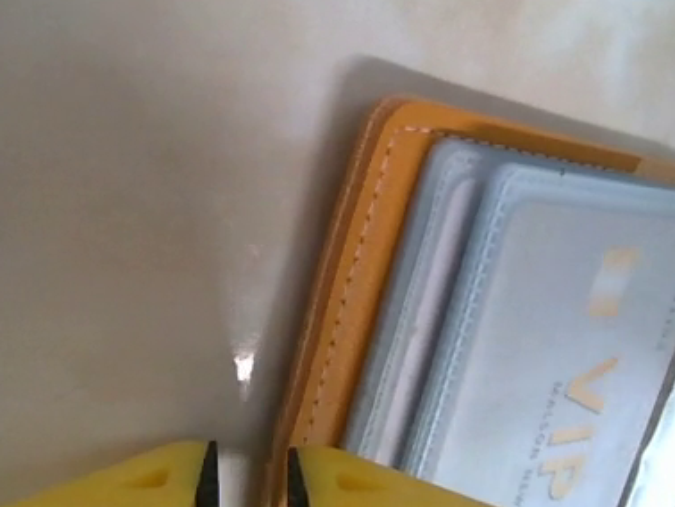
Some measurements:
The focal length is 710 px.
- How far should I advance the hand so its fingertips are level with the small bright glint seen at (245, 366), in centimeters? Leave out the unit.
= 0.8
